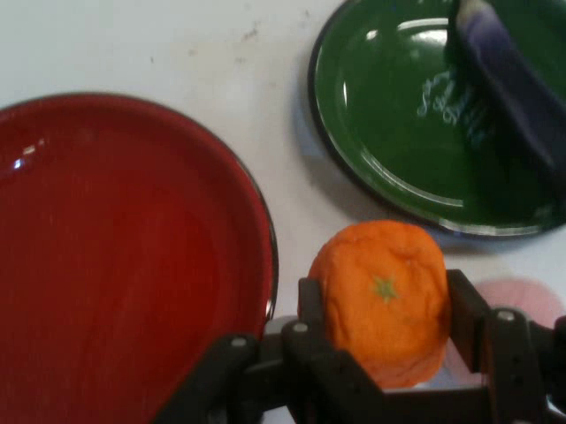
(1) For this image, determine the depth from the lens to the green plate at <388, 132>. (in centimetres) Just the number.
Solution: 38.3
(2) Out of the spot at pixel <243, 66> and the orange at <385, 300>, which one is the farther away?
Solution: spot at pixel <243, 66>
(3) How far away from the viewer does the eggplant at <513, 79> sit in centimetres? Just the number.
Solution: 36.1
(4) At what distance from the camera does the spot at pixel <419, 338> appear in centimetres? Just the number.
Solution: 16.1
